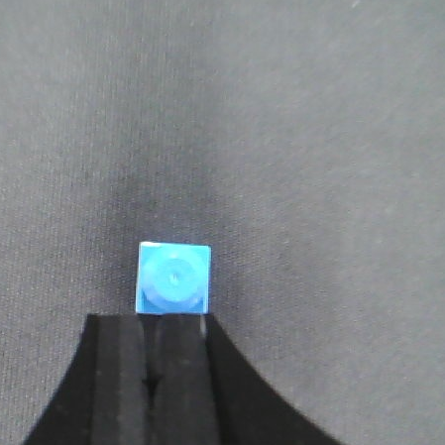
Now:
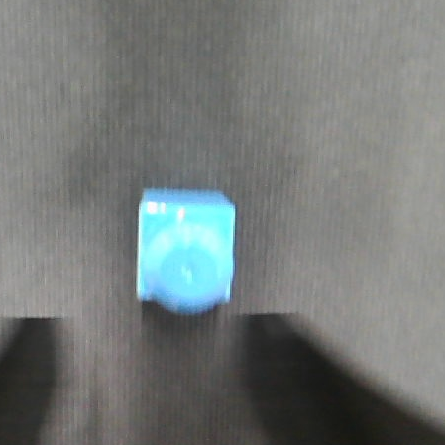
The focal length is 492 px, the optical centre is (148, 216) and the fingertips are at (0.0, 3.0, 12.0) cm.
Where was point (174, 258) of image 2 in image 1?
[165, 267]
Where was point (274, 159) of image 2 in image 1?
[240, 230]
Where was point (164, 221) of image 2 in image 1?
[157, 248]
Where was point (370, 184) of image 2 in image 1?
[313, 251]
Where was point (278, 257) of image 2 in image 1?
[246, 306]
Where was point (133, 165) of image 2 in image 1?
[135, 230]
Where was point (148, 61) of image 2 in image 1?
[149, 160]
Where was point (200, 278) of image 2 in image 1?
[184, 282]
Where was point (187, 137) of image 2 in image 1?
[176, 211]
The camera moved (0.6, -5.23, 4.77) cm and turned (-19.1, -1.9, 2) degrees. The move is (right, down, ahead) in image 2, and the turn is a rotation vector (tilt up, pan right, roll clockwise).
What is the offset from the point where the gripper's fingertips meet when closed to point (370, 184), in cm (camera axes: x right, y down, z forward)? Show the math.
In image 1: (313, 251)
Lens distortion: small
With the camera's turn undone = (313, 251) rotated by (19.1, 1.9, -2) degrees = (336, 77)
Shift in y = 77 − 184 = -107 px
Pixels from centre = 77 − 216 = -139 px
Depth = (focal length × move down − pixels from centre × move ahead) / shift = (492 × (-5.23) − (-139) × 4.77) / (-107) = (-2573.16 − (-663.03)) / (-107) = -1910.13 / (-107) = 17.9 cm
Right of the camera = (x − centre x) × depth / focal length = (370 − 148) × 17.9 / 492 = 8.1 cm
Down from the camera = (y − centre y) × depth / focal length = (184 − 216) × 17.9 / 492 = -1.2 cm
From the fingertips = (right, down, depth) − fingertips = (8.1, -1.2, 17.9) − (0.0, 3.0, 12.0) = (8.1, -4.2, 5.9) cm
Would the fingertips close on that exact spot? no
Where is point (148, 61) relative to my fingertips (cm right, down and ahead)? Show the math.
In image 1: (149, 160)
Lens distortion: small
With the camera's turn undone = (149, 160) rotated by (19.1, 1.9, -2) degrees = (161, -20)
Shift in y = -20 − 61 = -81 px
Pixels from centre = -20 − 216 = -236 px
Depth = (focal length × move down − pixels from centre × move ahead) / shift = (492 × (-5.23) − (-236) × 4.77) / (-81) = (-2573.16 − (-1125.72)) / (-81) = -1447.44 / (-81) = 17.9 cm
Right of the camera = (x − centre x) × depth / focal length = (148 − 148) × 17.9 / 492 = 0.0 cm
Down from the camera = (y − centre y) × depth / focal length = (61 − 216) × 17.9 / 492 = -5.6 cm
From the fingertips = (right, down, depth) − fingertips = (0.0, -5.6, 17.9) − (0.0, 3.0, 12.0) = (0.0, -8.6, 5.9) cm
Would the fingertips close on that exact spot? no
